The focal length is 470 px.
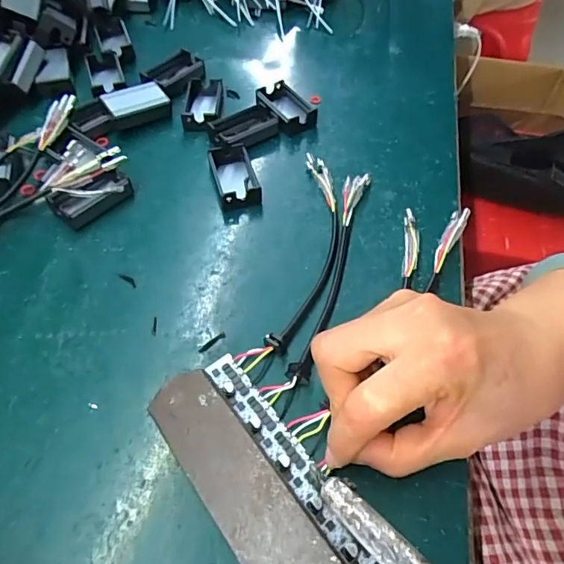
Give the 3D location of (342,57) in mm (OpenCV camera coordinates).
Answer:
(60, -220, 458)

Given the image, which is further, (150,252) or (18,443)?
(150,252)

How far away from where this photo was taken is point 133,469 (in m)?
0.23

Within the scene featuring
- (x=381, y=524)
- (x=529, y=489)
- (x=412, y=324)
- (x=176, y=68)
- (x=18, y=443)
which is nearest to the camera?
(x=381, y=524)

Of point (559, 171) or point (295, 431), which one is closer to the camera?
point (295, 431)

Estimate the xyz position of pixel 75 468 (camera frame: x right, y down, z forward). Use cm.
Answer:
(-10.4, 9.4, 23.5)

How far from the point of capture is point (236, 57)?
458 mm

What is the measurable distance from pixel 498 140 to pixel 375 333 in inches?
21.80

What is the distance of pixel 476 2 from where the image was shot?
1.06 meters

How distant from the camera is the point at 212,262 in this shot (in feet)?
1.02

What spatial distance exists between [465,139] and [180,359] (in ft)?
1.77

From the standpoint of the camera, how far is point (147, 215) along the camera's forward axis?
338 millimetres

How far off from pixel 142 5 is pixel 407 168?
0.34 m

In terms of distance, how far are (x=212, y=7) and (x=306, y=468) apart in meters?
0.48

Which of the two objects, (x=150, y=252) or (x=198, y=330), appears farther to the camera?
(x=150, y=252)

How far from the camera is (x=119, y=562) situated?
0.692ft

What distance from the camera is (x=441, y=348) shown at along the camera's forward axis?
0.19 metres

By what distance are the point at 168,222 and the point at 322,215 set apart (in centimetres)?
11.2

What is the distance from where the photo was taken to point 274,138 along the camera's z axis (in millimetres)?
386

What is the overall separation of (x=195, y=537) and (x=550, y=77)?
1.32 metres

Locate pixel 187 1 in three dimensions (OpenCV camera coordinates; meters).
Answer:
(-0.101, -0.300, 0.499)

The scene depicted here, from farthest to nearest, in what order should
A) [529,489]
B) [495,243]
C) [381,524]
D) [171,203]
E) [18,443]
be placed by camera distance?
[495,243]
[171,203]
[529,489]
[18,443]
[381,524]

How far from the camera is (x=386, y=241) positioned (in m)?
0.32
